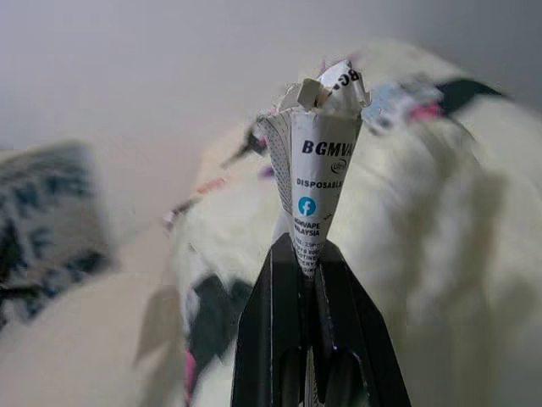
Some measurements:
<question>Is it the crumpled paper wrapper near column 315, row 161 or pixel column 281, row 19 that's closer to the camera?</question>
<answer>the crumpled paper wrapper near column 315, row 161</answer>
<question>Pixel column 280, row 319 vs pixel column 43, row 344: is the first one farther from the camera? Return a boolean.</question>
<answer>false</answer>
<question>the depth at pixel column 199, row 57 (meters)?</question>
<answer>about 0.884 m</answer>
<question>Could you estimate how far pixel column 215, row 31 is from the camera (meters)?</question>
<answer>about 0.854 m</answer>
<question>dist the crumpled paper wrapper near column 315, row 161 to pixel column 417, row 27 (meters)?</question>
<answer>about 0.931 m</answer>
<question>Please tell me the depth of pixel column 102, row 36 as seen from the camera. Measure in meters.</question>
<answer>about 0.876 m</answer>
